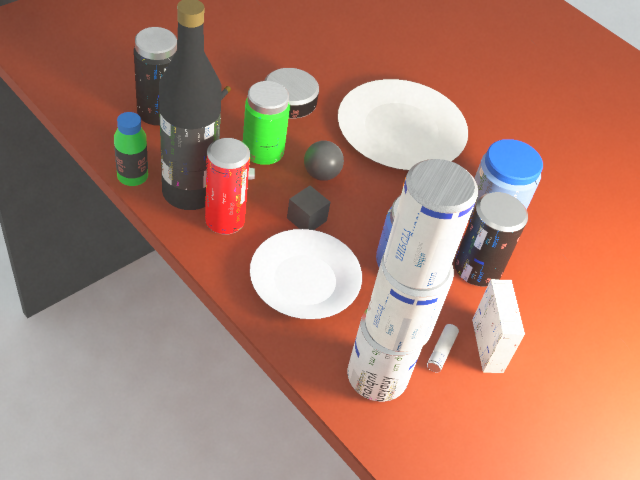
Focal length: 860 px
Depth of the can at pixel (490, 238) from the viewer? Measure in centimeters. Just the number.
106.0
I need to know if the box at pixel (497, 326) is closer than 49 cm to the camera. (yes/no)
No.
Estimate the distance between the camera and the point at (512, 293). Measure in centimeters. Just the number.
102.4
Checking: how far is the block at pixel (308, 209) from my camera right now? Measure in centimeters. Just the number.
113.5
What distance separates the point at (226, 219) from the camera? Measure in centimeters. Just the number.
111.3
